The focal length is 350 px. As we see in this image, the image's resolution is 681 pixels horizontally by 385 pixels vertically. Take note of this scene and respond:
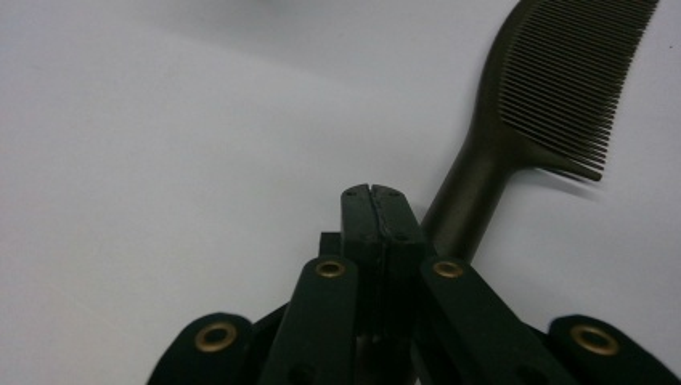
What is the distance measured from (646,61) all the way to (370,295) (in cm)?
15.2

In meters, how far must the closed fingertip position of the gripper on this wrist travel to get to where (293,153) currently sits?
0.04

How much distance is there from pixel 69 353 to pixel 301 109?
120 mm

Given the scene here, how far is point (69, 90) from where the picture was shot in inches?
6.69

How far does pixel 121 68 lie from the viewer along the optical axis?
173 millimetres

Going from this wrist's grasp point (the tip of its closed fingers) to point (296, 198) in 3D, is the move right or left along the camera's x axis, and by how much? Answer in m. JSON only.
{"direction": "left", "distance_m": 0.025}

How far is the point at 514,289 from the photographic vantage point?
0.11 m

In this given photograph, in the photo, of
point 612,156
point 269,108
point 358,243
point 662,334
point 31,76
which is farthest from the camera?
point 31,76

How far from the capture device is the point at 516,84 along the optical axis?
4.63 inches

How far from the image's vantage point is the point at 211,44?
173mm

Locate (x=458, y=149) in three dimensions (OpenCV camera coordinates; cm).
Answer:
(4.5, -1.6, 13.1)

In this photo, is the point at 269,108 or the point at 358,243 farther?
the point at 269,108

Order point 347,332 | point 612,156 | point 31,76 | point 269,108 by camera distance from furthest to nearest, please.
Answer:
point 31,76 → point 269,108 → point 612,156 → point 347,332

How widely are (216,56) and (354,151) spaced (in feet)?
0.29

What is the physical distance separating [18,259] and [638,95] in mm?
245

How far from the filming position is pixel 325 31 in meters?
0.17

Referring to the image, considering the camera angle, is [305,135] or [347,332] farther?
[305,135]

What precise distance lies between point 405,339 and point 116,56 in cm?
19.2

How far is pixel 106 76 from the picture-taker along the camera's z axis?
6.75 inches

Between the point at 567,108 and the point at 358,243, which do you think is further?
the point at 567,108

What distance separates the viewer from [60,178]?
147 millimetres

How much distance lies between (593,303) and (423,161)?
0.07m

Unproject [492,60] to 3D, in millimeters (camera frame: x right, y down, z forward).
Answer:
(61, -53, 140)

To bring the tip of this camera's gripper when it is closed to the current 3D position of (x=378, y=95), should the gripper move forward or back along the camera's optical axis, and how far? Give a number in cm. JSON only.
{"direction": "forward", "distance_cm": 3.5}

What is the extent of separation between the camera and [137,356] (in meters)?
0.11

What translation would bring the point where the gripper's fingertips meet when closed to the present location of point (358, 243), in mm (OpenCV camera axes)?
(-5, 4, -39)

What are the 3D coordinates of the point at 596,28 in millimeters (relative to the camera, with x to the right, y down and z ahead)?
(100, -64, 134)
